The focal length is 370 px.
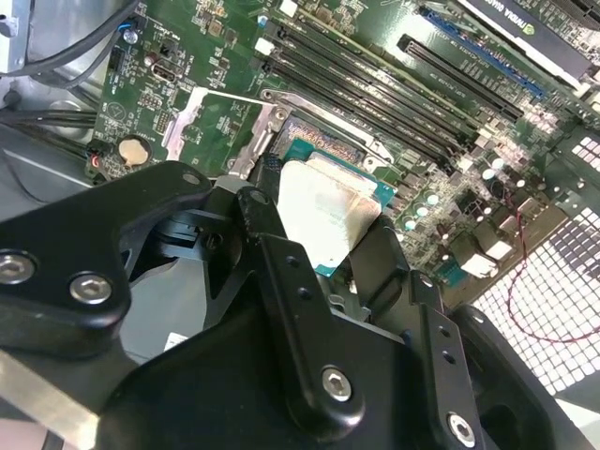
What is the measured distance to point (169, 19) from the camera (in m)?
0.215

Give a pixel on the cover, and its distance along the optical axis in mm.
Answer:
(185,120), 202 mm

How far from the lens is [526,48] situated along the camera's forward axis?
0.514 ft

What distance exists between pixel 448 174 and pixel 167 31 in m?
0.199

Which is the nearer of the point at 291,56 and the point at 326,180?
the point at 326,180

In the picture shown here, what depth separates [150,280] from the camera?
242 millimetres

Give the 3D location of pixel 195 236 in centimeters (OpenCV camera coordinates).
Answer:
(-2.9, 0.4, 10.4)

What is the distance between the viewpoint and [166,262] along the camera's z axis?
0.098m

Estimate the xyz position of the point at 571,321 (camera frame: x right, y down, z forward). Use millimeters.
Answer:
(163, 58, 219)

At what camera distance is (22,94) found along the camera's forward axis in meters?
0.259

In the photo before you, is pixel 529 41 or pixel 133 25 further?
pixel 133 25

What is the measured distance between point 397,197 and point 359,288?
0.495ft

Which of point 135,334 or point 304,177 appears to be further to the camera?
point 135,334

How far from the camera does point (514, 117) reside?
233 mm

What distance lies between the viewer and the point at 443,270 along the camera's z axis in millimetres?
320

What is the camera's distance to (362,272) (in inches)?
5.66

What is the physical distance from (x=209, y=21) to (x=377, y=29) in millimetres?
98

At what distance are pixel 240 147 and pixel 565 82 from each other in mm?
187
